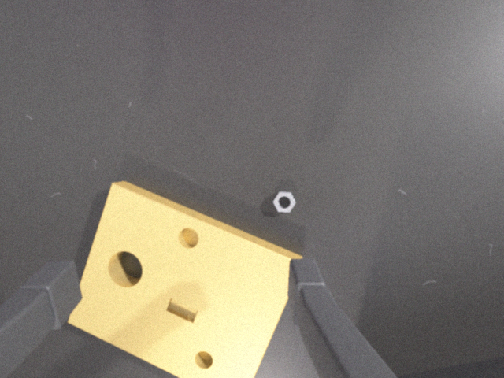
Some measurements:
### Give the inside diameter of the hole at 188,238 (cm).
Roughly 1 cm

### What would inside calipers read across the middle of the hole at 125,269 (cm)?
Roughly 2 cm

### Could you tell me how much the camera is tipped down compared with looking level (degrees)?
Roughly 80°

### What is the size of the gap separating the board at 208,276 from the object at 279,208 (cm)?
Roughly 2 cm

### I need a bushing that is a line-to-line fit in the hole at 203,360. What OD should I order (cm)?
Roughly 1 cm

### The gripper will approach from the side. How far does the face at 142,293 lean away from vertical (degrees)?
Roughly 90°

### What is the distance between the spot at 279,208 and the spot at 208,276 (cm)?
Roughly 5 cm

